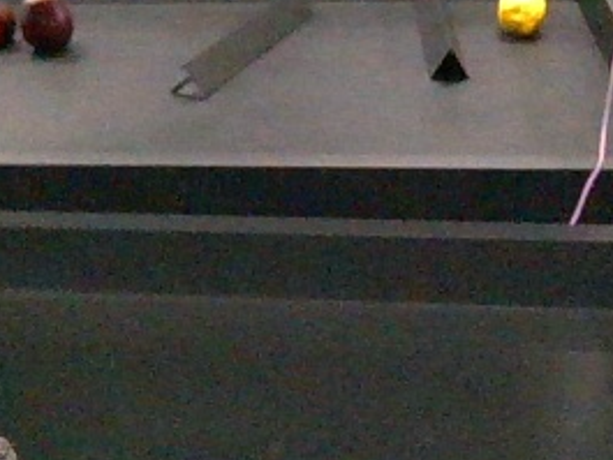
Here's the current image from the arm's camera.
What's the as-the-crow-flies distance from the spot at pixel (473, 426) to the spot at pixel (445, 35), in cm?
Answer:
Approximately 70.1 cm
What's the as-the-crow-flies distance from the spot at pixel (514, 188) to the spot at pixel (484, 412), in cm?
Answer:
Approximately 25.4 cm
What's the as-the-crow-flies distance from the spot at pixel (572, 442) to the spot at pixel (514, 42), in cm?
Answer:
Approximately 80.8 cm
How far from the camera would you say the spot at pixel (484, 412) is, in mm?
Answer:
Approximately 697 mm
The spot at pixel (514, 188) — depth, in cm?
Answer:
Approximately 86.8 cm
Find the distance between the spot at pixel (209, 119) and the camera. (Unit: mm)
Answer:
Approximately 1149 mm
